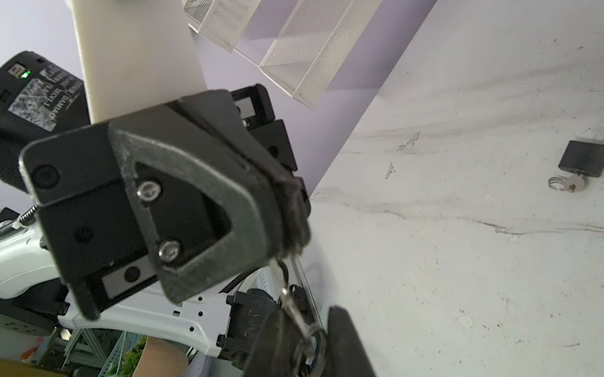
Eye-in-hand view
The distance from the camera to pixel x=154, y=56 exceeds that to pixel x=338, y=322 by 38mm.
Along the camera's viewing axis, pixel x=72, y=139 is 113mm out.
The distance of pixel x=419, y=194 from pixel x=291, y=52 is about 340mm.
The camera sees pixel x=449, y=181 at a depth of 442mm.
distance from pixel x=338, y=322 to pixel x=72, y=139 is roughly 102mm
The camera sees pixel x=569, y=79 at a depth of 355mm.
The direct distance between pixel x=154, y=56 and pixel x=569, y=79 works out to 429mm.
